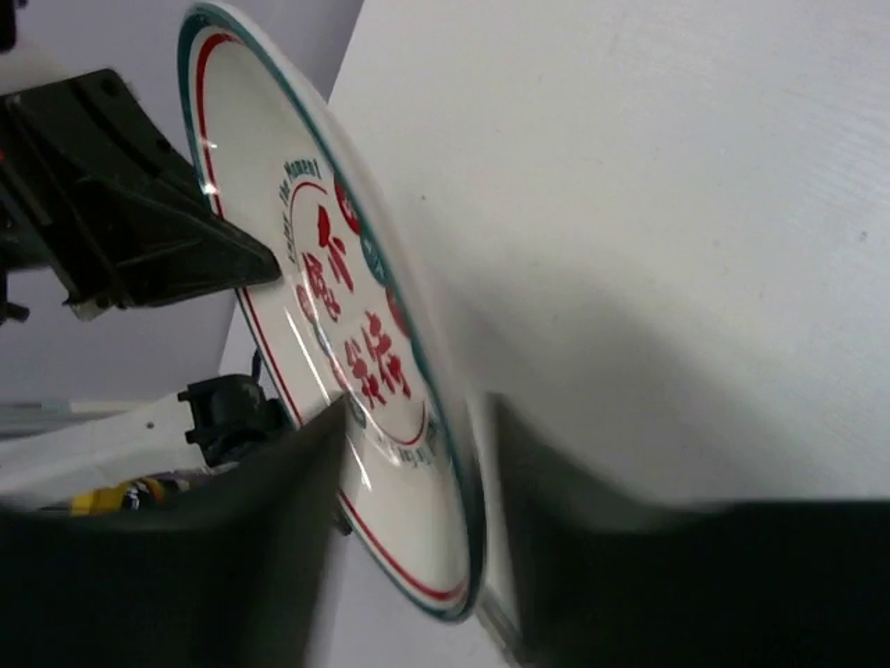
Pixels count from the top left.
1. gap between jaw tips and the white plate at pixel <282, 173>, in millimetres? No need to be exact. Digits only.
96
